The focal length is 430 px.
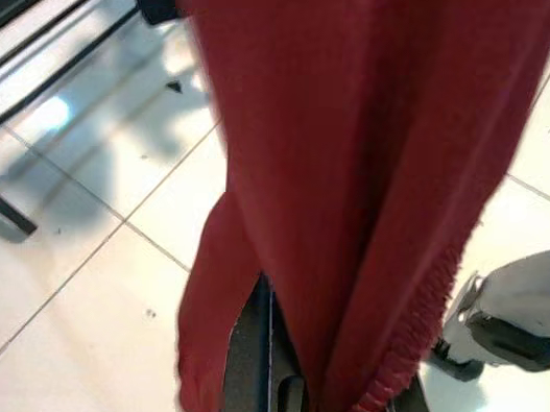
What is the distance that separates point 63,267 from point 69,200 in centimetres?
14.0

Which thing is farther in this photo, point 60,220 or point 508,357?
point 60,220

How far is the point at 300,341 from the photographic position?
0.241 feet

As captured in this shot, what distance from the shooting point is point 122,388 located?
0.707 metres

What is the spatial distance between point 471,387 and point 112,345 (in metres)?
0.624

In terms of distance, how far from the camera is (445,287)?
0.237ft

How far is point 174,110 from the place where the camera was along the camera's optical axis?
94.7 centimetres

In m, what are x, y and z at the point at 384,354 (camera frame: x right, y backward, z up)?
(0.018, -0.068, -0.024)

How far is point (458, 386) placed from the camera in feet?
2.393

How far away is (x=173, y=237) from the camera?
2.698 feet

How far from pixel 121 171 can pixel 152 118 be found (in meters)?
0.144

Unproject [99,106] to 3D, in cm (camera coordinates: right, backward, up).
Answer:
(-40.0, -95.1, 22.7)

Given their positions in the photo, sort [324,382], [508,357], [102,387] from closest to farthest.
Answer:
[324,382] < [508,357] < [102,387]

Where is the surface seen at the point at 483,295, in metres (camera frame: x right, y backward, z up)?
(0.245, -0.493, -0.105)

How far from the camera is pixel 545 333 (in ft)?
1.424

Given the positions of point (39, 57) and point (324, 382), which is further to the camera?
point (39, 57)

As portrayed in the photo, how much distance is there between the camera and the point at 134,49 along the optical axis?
1024 mm

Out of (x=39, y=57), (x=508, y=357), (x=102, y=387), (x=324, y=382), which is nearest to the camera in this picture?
(x=324, y=382)

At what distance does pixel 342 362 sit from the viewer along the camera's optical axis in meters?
0.069

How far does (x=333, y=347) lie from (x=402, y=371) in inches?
0.45

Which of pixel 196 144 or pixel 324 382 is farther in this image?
pixel 196 144

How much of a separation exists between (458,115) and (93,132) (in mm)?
968

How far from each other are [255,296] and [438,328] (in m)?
0.032
